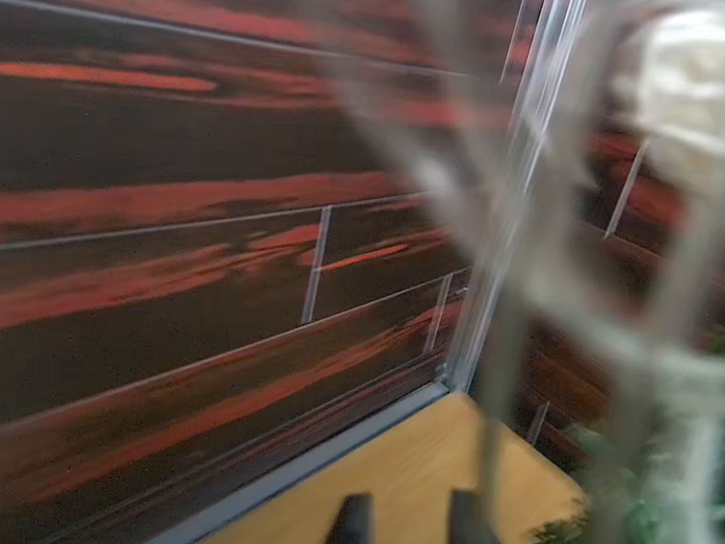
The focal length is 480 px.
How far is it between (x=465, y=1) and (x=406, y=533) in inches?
18.00

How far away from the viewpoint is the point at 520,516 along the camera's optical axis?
1.665 ft

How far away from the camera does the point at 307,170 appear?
1.206 feet

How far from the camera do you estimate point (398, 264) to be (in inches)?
20.06

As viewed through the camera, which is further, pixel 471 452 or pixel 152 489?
pixel 471 452

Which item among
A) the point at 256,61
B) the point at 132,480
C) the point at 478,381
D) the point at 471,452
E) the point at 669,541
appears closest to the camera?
the point at 669,541

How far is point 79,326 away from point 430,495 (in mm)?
367

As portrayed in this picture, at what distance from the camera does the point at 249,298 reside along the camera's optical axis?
1.269ft

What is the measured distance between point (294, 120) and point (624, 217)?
378 mm

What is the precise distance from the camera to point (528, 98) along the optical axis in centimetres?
52.9

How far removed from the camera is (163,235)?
12.23 inches

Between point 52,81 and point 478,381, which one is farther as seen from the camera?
point 478,381

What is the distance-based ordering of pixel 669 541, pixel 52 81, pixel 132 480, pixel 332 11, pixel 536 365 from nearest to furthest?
pixel 669 541 < pixel 52 81 < pixel 332 11 < pixel 132 480 < pixel 536 365

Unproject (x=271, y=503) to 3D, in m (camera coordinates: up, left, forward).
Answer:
(-0.200, 0.082, 0.474)

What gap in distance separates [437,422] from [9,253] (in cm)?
47.8

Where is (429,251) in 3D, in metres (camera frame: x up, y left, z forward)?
(0.022, -0.078, 0.541)

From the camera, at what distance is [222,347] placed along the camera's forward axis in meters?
0.391

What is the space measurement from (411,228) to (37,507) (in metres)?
0.357

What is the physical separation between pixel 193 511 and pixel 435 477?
24.2 cm

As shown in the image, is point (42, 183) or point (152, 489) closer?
point (42, 183)

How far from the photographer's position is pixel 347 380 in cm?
53.7

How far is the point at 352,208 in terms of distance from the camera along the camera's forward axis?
16.61 inches

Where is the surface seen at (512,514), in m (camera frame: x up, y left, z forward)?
(-0.234, -0.158, 0.508)
